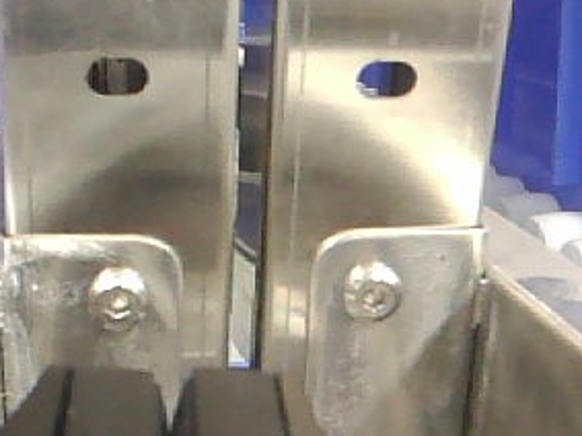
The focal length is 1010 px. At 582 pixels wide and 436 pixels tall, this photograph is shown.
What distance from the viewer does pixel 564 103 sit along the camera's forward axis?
436mm

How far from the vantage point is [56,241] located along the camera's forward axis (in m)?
0.221

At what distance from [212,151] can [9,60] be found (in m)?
0.049

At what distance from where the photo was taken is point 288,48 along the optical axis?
220 mm

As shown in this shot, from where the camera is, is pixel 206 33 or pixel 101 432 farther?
pixel 206 33

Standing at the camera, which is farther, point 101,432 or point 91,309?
point 91,309

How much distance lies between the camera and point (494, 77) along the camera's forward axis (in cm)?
24.4

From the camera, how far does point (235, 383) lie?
0.104m

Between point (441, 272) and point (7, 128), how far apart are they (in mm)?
104

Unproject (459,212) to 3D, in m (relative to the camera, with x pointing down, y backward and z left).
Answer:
(-0.001, -0.249, -0.039)

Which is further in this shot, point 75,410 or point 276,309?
point 276,309

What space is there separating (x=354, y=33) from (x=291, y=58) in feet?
0.057

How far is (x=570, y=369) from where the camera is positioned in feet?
0.721

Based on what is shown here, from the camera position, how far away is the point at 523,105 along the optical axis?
0.482m

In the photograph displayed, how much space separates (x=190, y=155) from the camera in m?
0.216

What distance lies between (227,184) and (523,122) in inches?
11.01

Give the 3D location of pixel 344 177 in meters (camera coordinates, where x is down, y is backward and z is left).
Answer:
(-0.008, -0.215, -0.011)

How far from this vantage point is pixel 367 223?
0.727ft

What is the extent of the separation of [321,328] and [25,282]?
0.068 metres

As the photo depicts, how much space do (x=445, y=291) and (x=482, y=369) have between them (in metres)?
0.023

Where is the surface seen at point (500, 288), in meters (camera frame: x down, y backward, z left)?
(0.017, -0.249, -0.049)
